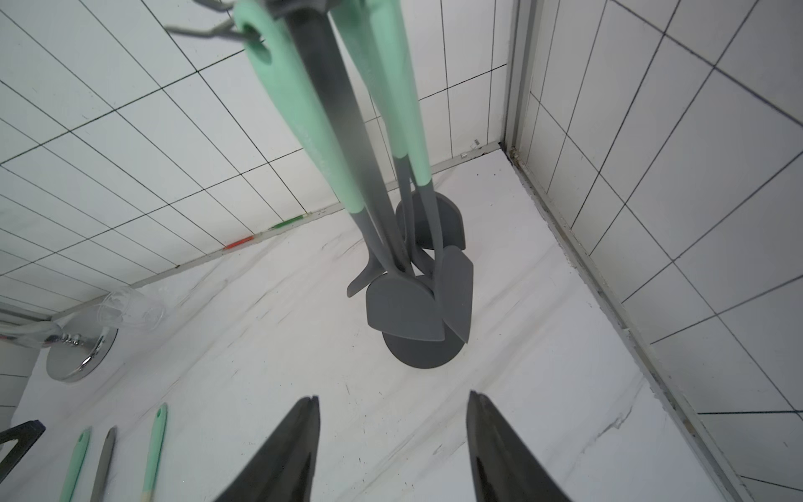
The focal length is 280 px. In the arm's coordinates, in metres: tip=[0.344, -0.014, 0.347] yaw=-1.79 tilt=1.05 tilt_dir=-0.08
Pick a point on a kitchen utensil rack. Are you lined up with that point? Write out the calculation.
Kitchen utensil rack: pixel (413, 356)
Where the gripper would land if lowered straight down: (450, 437)
Error right in the picture ≈ -0.045 m
Error up in the picture ≈ 0.097 m
Picture right, in the arm's axes = (cos(yaw), sin(yaw)) = (cos(-1.79), sin(-1.79)) = (-0.217, -0.976)
Picture up, in the arm's axes = (-sin(yaw), cos(yaw)) = (0.976, -0.217)
Move = error right * picture right + error up * picture up = -0.045 * (-0.217, -0.976) + 0.097 * (0.976, -0.217) = (0.104, 0.023) m
Goal = tip + move = (0.344, -0.014) + (0.104, 0.023) = (0.448, 0.009) m
Length of the move = sqrt(0.104^2 + 0.023^2) = 0.107 m
Lined up (within 0.02 m)? 0.107 >= 0.02, so no
